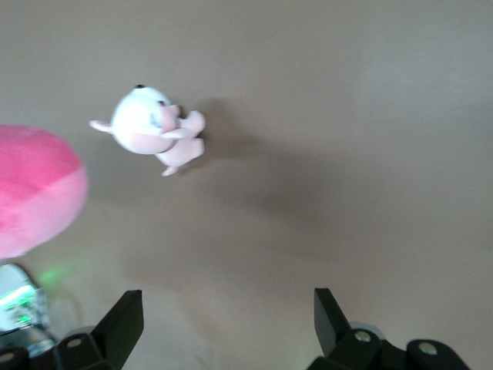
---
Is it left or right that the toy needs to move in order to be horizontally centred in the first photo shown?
Right

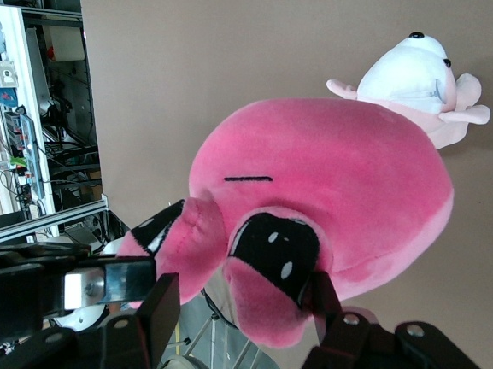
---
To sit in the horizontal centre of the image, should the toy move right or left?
Left

